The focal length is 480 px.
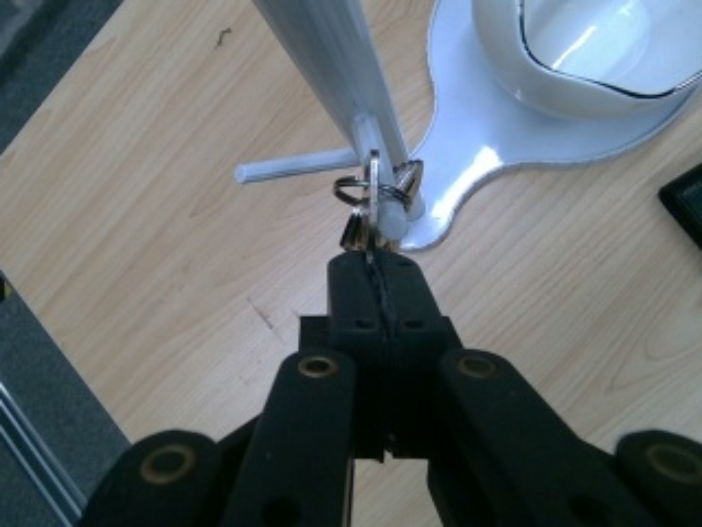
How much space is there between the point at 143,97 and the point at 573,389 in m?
0.38

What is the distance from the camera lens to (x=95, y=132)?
15.12 inches

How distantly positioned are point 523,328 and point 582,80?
151 millimetres

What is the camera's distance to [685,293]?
29.4 cm

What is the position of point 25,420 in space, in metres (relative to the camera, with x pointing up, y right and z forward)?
(-0.378, -0.784, 1.089)

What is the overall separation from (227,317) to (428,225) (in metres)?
0.16

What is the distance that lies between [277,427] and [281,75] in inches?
13.38

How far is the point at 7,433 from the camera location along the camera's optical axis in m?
1.10

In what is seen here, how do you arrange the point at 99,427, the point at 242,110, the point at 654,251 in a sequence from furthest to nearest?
1. the point at 99,427
2. the point at 242,110
3. the point at 654,251

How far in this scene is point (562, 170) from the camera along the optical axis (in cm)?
31.2

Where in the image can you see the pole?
(327,66)

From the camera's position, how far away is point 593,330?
0.991 feet

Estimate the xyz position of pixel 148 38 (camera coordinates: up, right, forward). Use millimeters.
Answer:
(186, -168, 381)

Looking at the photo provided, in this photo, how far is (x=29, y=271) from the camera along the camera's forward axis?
387 millimetres

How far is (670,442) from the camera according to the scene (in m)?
0.06

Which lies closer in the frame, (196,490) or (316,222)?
(196,490)

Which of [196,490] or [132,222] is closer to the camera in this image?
[196,490]

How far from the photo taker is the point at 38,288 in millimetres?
384
